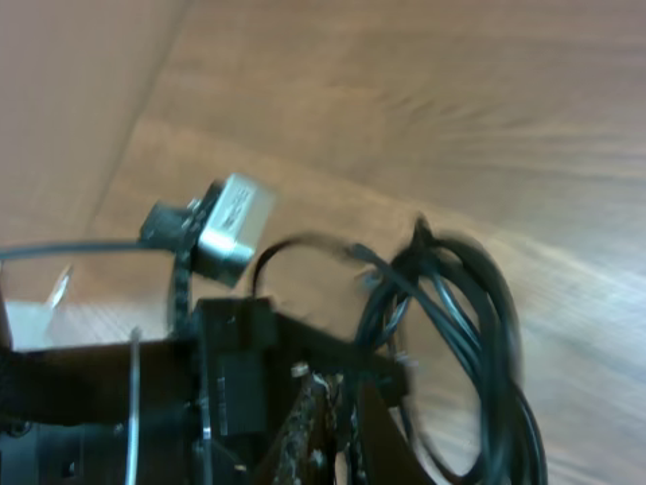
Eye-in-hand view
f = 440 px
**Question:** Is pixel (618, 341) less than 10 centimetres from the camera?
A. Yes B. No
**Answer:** B

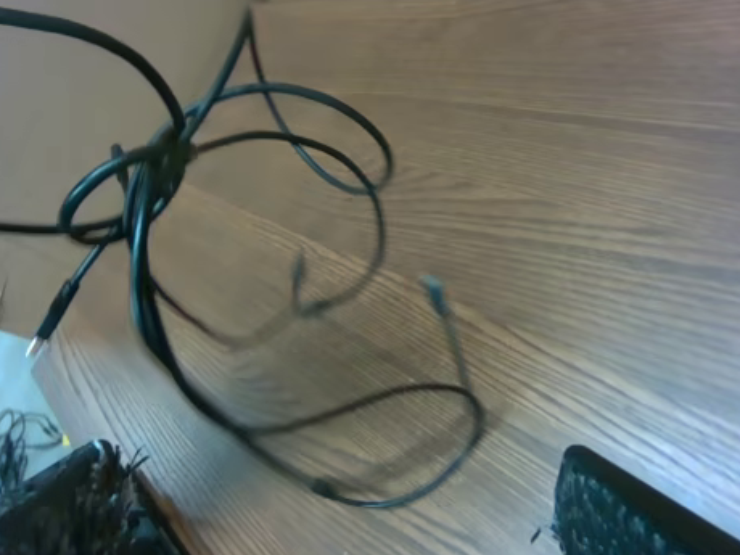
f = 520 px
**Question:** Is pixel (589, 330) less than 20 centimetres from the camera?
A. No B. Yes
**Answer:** A

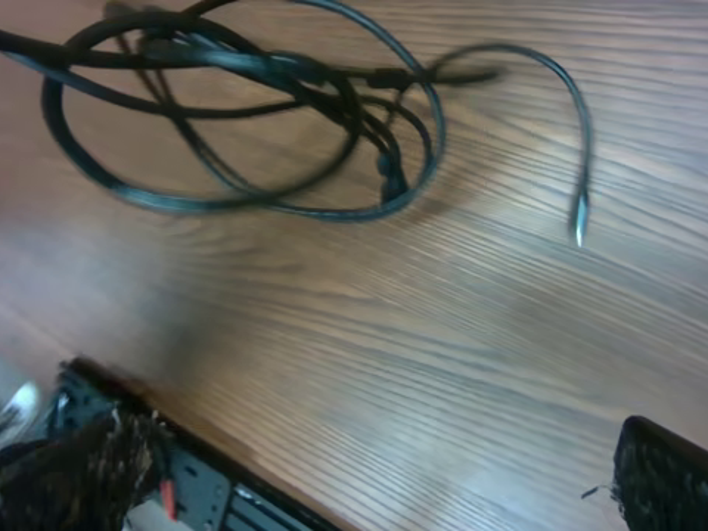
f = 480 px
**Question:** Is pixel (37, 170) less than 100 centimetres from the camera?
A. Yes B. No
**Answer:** A

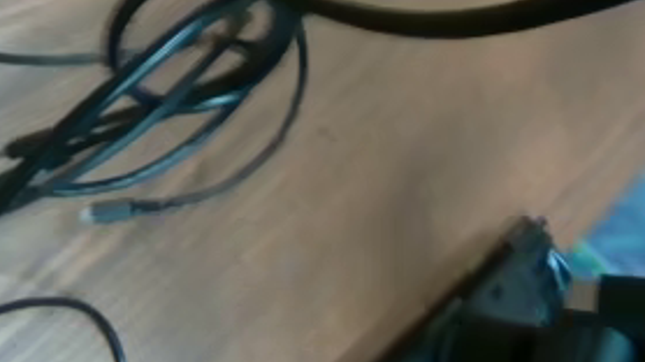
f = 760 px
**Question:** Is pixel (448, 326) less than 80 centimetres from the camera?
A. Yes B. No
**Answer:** A

